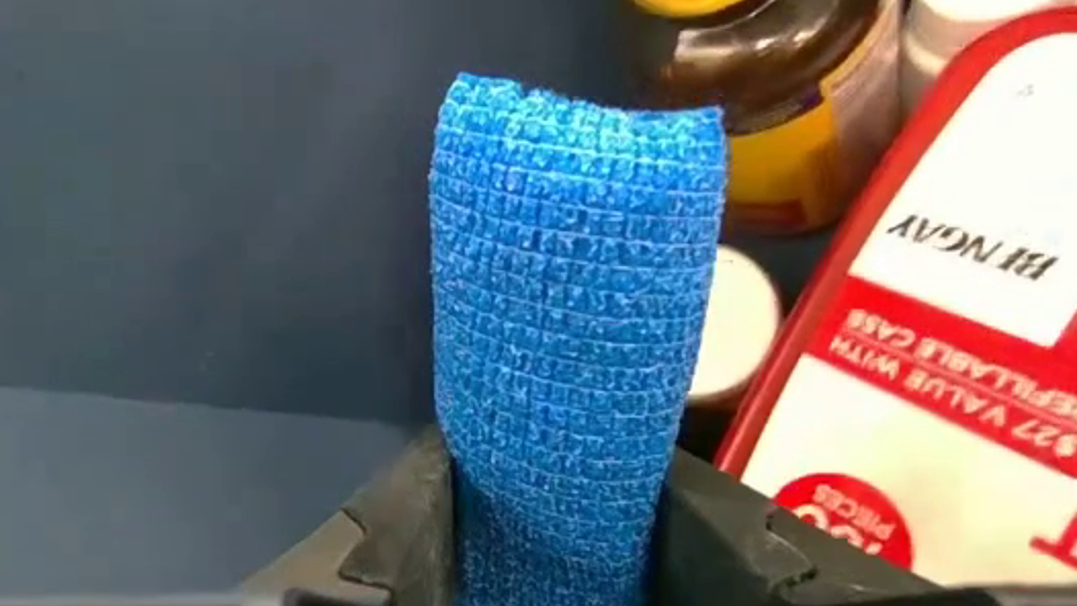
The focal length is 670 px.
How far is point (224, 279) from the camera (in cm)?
16.9
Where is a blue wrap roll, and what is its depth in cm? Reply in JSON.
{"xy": [578, 273], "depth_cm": 6.9}
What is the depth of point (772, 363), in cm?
16.1
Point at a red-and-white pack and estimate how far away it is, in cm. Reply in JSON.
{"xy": [963, 334], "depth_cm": 13.9}
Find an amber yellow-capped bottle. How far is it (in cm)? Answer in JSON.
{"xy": [770, 78], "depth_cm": 15.9}
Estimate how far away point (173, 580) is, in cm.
12.5
